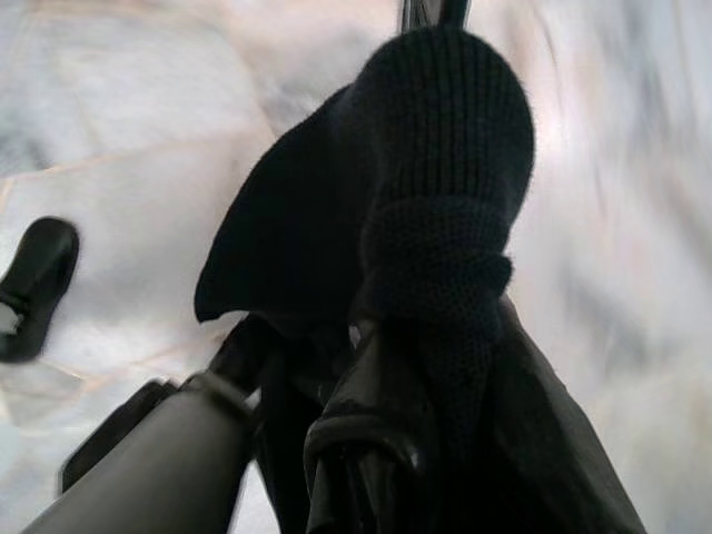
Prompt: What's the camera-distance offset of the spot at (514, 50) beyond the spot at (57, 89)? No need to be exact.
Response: approximately 11 centimetres

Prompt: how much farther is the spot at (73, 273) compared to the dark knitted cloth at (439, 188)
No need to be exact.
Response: approximately 50 centimetres

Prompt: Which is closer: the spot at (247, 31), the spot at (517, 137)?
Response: the spot at (517, 137)

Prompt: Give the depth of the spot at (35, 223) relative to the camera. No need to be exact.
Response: approximately 56 centimetres

